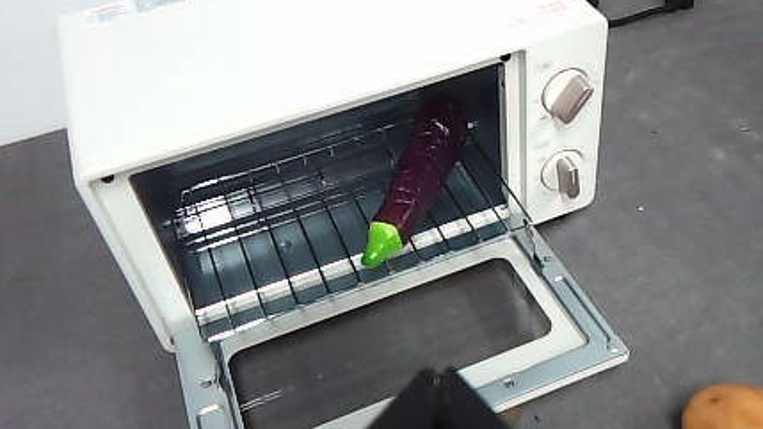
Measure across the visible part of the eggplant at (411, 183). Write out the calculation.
Physical span ≈ 3.5 cm
Opposite edges: (394, 176), (436, 194)
Span in pixels = √((436 - 394)² + (194 - 176)²) = 46 px
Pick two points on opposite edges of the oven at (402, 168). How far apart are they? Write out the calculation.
Physical span ≈ 35.4 cm
Opposite edges: (127, 277), (601, 91)
Span in pixels = √((601 - 127)² + (277 - 91)²) = 509 px
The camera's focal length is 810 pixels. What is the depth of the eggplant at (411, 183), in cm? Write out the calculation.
Distance = focal length · physical span / span in pixels = 810 · 3.5 / 46 = 61.6 cm
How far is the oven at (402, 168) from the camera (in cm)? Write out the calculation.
Distance = focal length · physical span / span in pixels = 810 · 35.4 / 509 = 56.3 cm
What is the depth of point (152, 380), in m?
0.618
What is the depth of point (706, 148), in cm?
75.1
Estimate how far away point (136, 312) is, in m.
0.668
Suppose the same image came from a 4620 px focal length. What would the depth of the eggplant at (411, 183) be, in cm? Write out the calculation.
Distance = focal length · physical span / span in pixels = 4620 · 3.5 / 46 = 351.5 cm
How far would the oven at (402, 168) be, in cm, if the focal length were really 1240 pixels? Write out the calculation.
Distance = focal length · physical span / span in pixels = 1240 · 35.4 / 509 = 86.2 cm
